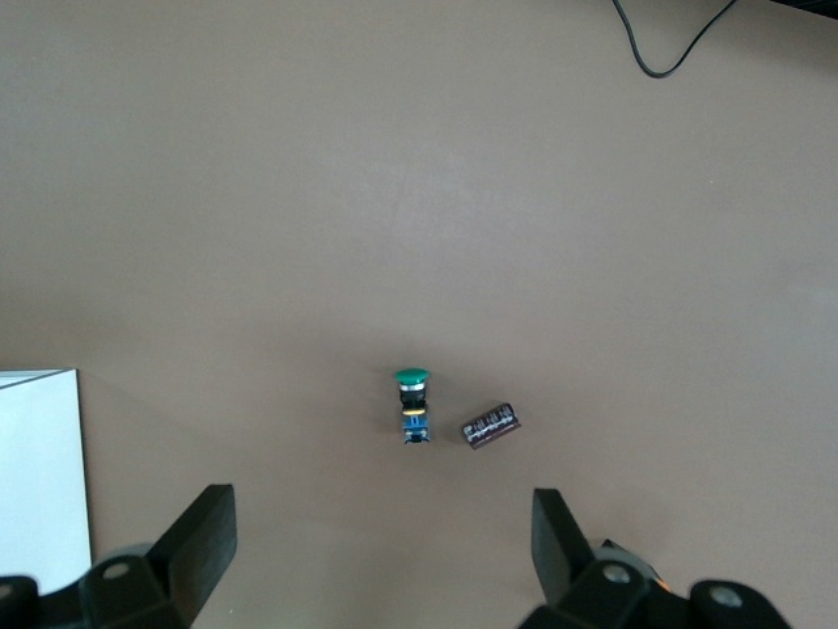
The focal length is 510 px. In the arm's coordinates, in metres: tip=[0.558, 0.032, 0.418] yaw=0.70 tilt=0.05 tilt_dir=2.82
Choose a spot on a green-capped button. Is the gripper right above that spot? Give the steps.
Green-capped button: at (413, 405)
Going straight down, the gripper lands at: (419, 341)
Error right in the picture ≈ -0.006 m
Error up in the picture ≈ -0.068 m
Picture right, in the arm's axes = (cos(yaw), sin(yaw)) = (cos(0.70), sin(0.70)) = (0.765, 0.644)
Picture up, in the arm's axes = (-sin(yaw), cos(yaw)) = (-0.644, 0.765)
Move = error right · picture right + error up · picture up = -0.006 · (0.765, 0.644) + (-0.068) · (-0.644, 0.765) = (0.039, -0.056) m
Goal = tip + move = (0.558, 0.032) + (0.039, -0.056) = (0.597, -0.024) m
Distance to move = √(0.039² + (-0.056)²) = 0.068 m
Lined up (within 0.02 m)? 0.068 ≥ 0.02, so no
